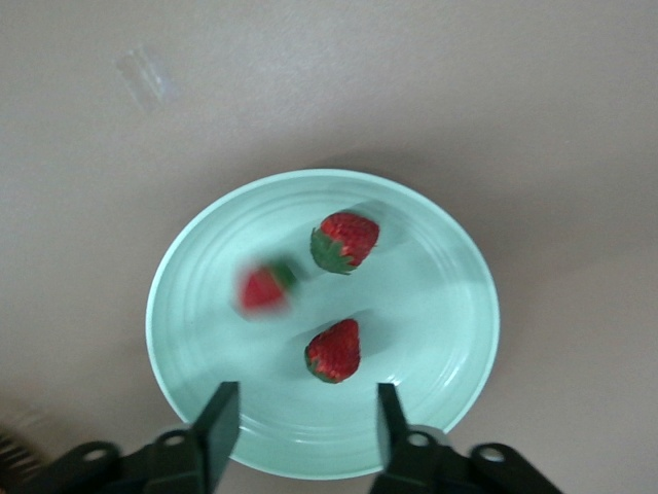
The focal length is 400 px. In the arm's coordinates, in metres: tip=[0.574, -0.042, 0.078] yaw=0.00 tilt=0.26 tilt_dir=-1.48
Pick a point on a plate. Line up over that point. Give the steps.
Plate: pixel (422, 298)
Where the gripper would land: (311, 309)
Error right in the image ~ 0.067 m
Error up in the image ~ 0.005 m
Image right, in the arm's axes = (cos(yaw), sin(yaw)) = (cos(0.00), sin(0.00)) = (1.000, 0.000)
Image up, in the arm's axes = (-sin(yaw), cos(yaw)) = (0.000, 1.000)
Move = error right * image right + error up * image up = 0.067 * (1.000, 0.000) + 0.005 * (0.000, 1.000) = (0.067, 0.005) m
Goal = tip + move = (0.574, -0.042) + (0.067, 0.005) = (0.641, -0.037) m
Length of the move = sqrt(0.067**2 + 0.005**2) = 0.067 m
Lined up before moving (within 0.02 m)? 0.067 >= 0.02, so no
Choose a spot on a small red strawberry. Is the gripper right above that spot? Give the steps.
Small red strawberry: pixel (265, 285)
Where the gripper would land: (311, 309)
Error right in the image ~ -0.024 m
Error up in the image ~ 0.020 m
Image right, in the arm's axes = (cos(yaw), sin(yaw)) = (cos(0.00), sin(0.00)) = (1.000, 0.000)
Image up, in the arm's axes = (-sin(yaw), cos(yaw)) = (0.000, 1.000)
Move = error right * image right + error up * image up = -0.024 * (1.000, 0.000) + 0.020 * (0.000, 1.000) = (-0.024, 0.020) m
Goal = tip + move = (0.574, -0.042) + (-0.024, 0.020) = (0.550, -0.022) m
Length of the move = sqrt((-0.024)**2 + 0.020**2) = 0.031 m
Lined up (within 0.02 m)? 0.031 >= 0.02, so no
